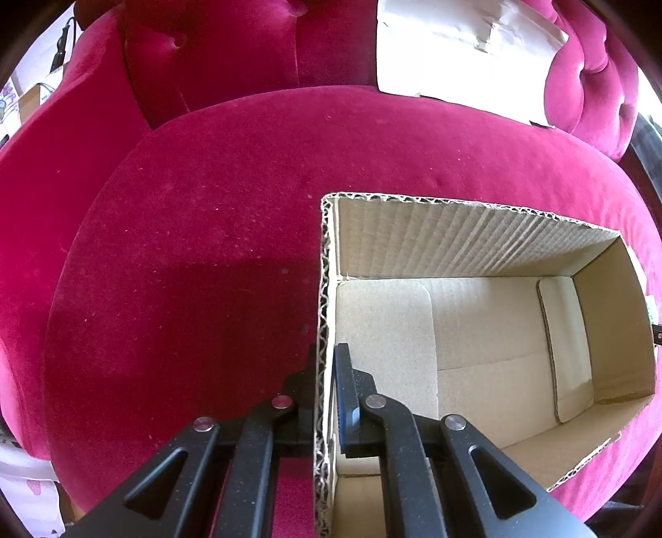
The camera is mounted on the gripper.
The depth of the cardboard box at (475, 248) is 4.4in.
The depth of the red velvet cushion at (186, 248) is 6.4in.
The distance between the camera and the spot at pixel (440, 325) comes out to 5.2in.
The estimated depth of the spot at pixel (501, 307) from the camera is 5.2in.
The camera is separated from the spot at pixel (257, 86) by 11.0in.
